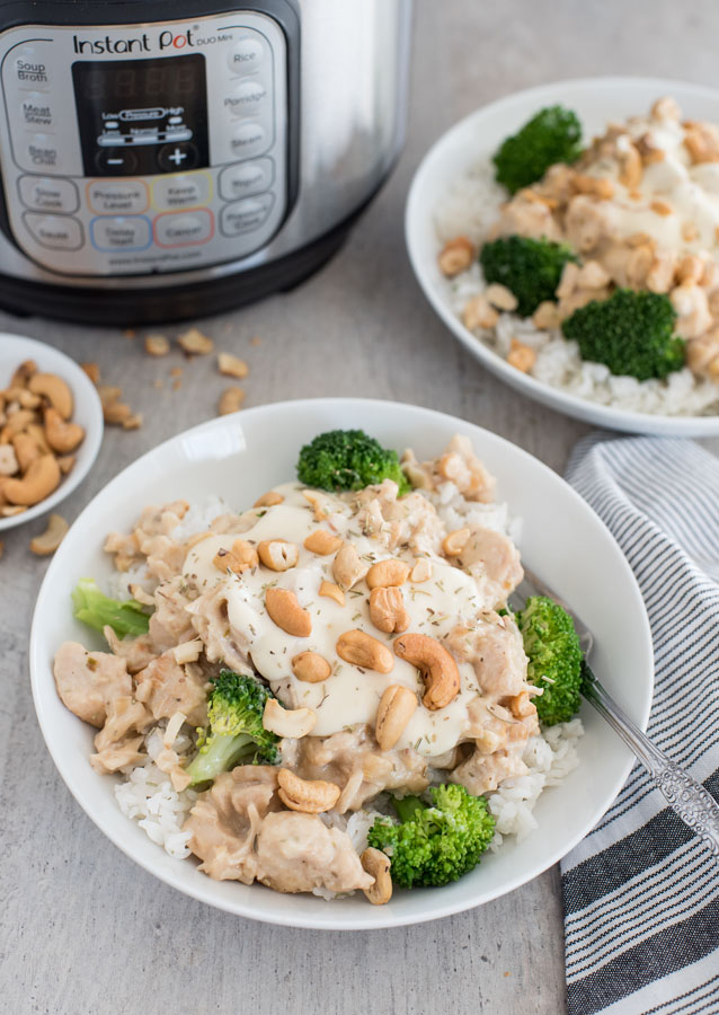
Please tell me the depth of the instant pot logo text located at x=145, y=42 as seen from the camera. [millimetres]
About 633 millimetres.
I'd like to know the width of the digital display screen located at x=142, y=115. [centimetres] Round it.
I'd put it at 6 centimetres.
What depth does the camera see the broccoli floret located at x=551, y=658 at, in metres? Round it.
Maybe 0.61 metres.
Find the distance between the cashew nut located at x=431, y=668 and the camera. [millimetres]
Maybe 580 millimetres.
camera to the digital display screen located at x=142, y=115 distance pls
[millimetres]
I'd estimate 661 millimetres.
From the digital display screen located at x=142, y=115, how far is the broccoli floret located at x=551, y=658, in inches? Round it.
The distance is about 11 inches.
